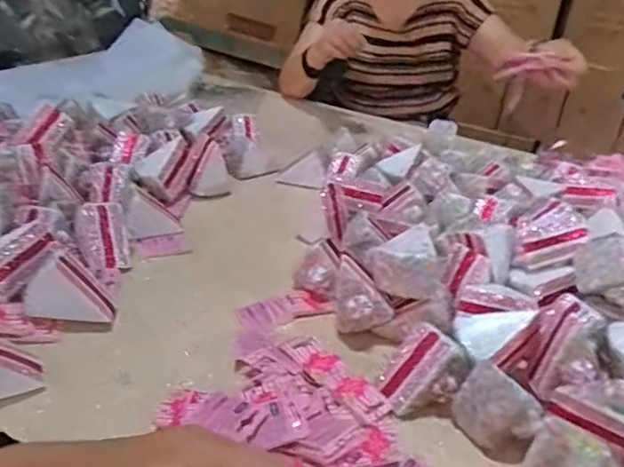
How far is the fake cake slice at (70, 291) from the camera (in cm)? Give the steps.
Endpoints: (22, 301), (113, 301)
Real span ~ 9.9 cm
Span in pixels = 113 - 22 = 91 px
Focal length ~ 570 px
Distance = focal length * real span / span in pixels = 570 * 9.9 / 91 = 62.0 cm
